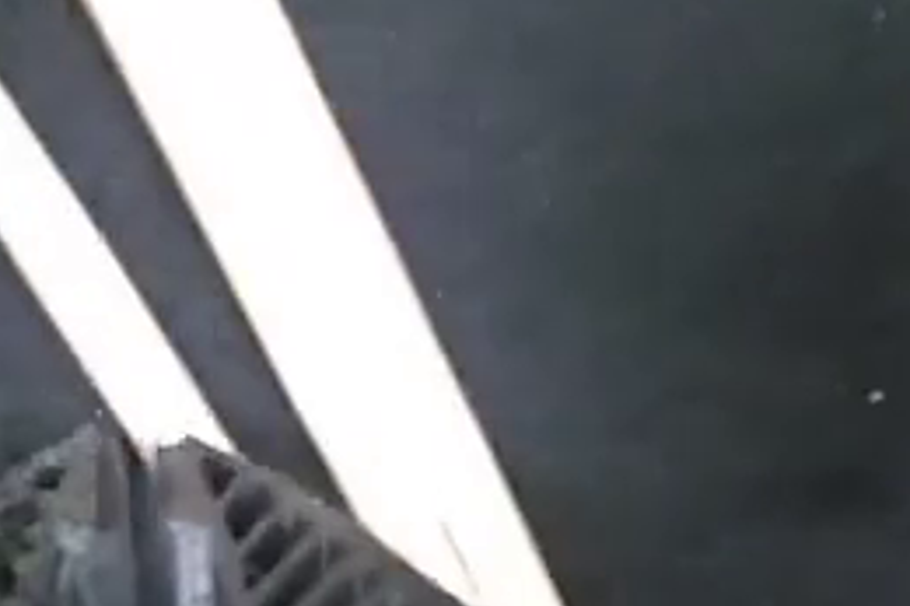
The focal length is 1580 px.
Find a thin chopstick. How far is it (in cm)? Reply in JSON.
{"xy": [29, 208], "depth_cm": 13.1}
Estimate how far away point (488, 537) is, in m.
0.145
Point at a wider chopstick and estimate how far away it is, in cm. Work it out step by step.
Location: (169, 22)
Edge pixels: (148, 125), (301, 48)
Size in the image = √((301 - 148)² + (125 - 48)²) = 171 px
Real size ≈ 1.4 cm
Depth = focal length · real size / size in the image = 1580 · 1.4 / 171 = 12.9 cm
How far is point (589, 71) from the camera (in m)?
0.127
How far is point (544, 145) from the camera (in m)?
0.129
